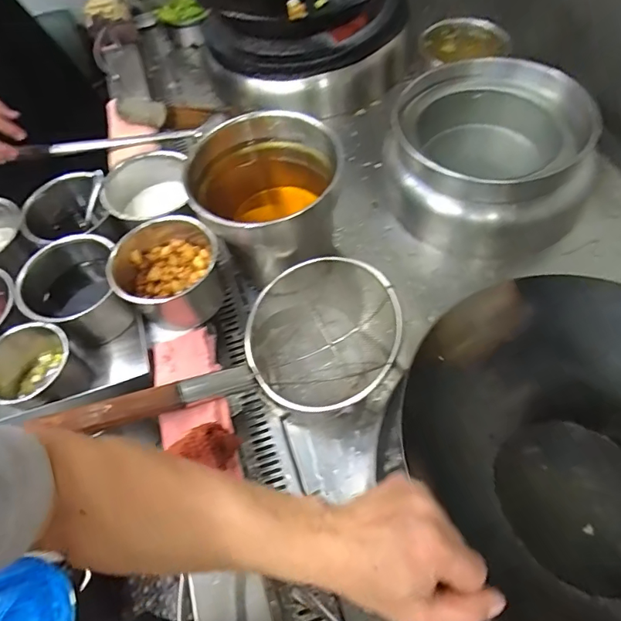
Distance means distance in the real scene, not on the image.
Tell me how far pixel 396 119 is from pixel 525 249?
0.347 m

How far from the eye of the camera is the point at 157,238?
738 mm

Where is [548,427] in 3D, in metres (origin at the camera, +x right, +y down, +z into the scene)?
(0.278, 0.137, 0.545)

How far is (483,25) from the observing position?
1021 mm

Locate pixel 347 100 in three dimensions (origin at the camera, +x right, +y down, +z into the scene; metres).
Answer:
(0.086, -0.489, 1.087)

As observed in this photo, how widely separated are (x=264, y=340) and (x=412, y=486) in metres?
0.475

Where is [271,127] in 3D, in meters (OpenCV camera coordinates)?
(-0.062, -0.292, 0.745)

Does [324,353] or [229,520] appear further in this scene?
[324,353]

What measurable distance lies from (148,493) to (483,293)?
0.408 m

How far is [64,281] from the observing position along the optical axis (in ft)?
2.585

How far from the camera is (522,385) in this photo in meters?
0.558

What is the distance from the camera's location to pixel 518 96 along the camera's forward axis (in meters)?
0.835

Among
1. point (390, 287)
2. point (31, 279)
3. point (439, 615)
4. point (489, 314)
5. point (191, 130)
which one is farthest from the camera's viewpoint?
point (191, 130)

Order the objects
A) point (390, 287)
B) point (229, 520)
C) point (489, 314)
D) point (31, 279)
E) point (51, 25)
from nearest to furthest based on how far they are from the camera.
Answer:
point (229, 520) < point (489, 314) < point (390, 287) < point (31, 279) < point (51, 25)

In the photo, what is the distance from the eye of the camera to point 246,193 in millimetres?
801

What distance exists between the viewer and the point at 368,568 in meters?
0.300

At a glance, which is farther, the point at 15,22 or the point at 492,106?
the point at 15,22

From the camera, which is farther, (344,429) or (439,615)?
(344,429)

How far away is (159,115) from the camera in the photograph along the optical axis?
0.941m

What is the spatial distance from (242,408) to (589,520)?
1.513 ft

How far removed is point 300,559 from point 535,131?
825mm

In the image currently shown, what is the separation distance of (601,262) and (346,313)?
0.476 m

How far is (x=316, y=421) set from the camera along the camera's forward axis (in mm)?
710
